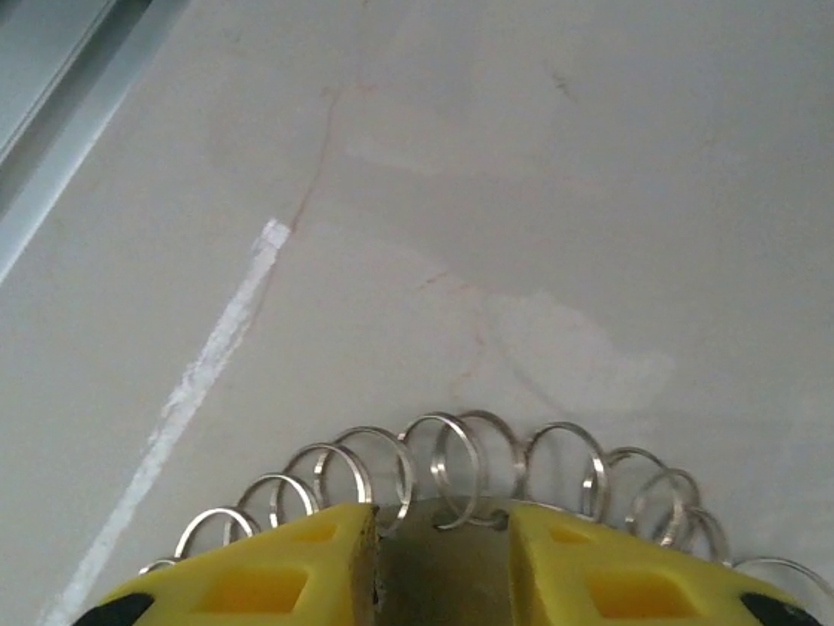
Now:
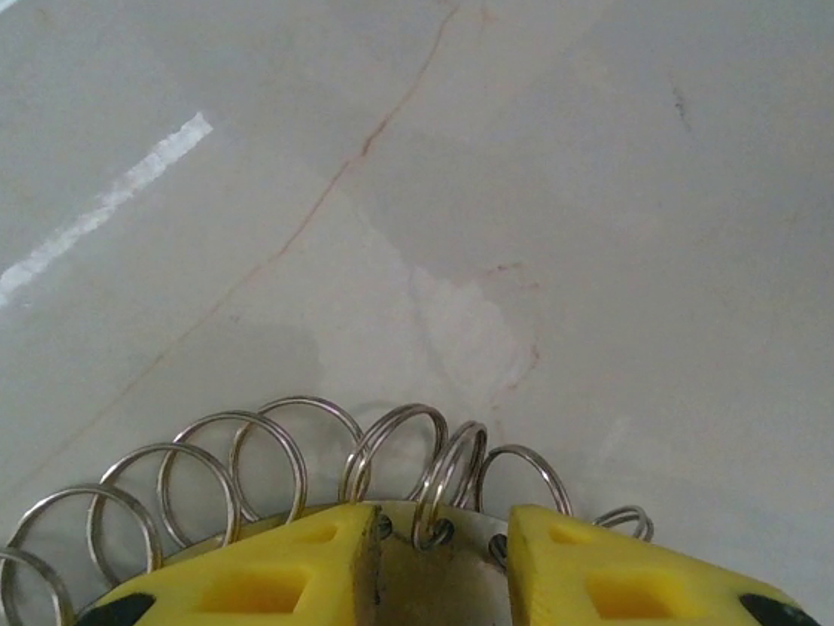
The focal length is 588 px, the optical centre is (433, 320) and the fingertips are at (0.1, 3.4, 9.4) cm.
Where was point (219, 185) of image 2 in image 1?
[192, 293]
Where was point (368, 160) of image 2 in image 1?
[299, 234]
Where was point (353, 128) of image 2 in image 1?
[281, 216]
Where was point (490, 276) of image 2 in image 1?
[423, 291]
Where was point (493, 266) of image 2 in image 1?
[423, 281]
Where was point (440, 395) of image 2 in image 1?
[405, 399]
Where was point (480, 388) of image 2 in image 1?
[438, 384]
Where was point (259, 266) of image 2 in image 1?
[236, 343]
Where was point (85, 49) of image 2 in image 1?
[88, 234]
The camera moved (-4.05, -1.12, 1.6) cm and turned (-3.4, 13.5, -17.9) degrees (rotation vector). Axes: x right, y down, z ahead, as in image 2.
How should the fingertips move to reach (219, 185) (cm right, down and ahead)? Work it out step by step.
Same point in image 1: (192, 293)
Lens distortion: small
Without the rotation = (192, 293) rotated by (3.4, -13.5, 17.9) degrees = (39, 145)
Parallax in x = 39 - 219 = -180 px
Pixels from centre = 39 - 433 = -394 px
Depth = (focal length · move right - pixels from centre · move ahead) / parallax = (588 · (-4.05) - (-394) · 1.6) / (-180) = (-2381.4 - (-630.4)) / (-180) = -1751 / (-180) = 9.7 cm
Right of the camera = (x - centre x) · depth / focal length = (219 - 433) · 9.7 / 588 = -3.5 cm
Down from the camera = (y - centre y) · depth / focal length = (185 - 320) · 9.7 / 588 = -2.2 cm
Offset = (right, down, depth) - fingertips = (-3.5, -2.2, 9.7) - (0.1, 3.4, 9.4) = (-3.6, -5.6, 0.3) cm
Between the fingers? no
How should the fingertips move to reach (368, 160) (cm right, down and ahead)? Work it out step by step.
Same point in image 1: (299, 234)
Lens distortion: small
Without the rotation = (299, 234) rotated by (3.4, -13.5, 17.9) degrees = (185, 126)
Parallax in x = 185 - 368 = -183 px
Pixels from centre = 185 - 433 = -248 px
Depth = (focal length · move right - pixels from centre · move ahead) / parallax = (588 · (-4.05) - (-248) · 1.6) / (-183) = (-2381.4 - (-396.8)) / (-183) = -1984.6 / (-183) = 10.8 cm
Right of the camera = (x - centre x) · depth / focal length = (368 - 433) · 10.8 / 588 = -1.2 cm
Down from the camera = (y - centre y) · depth / focal length = (160 - 320) · 10.8 / 588 = -2.9 cm
Offset = (right, down, depth) - fingertips = (-1.2, -2.9, 10.8) - (0.1, 3.4, 9.4) = (-1.3, -6.3, 1.4) cm
Between the fingers? no
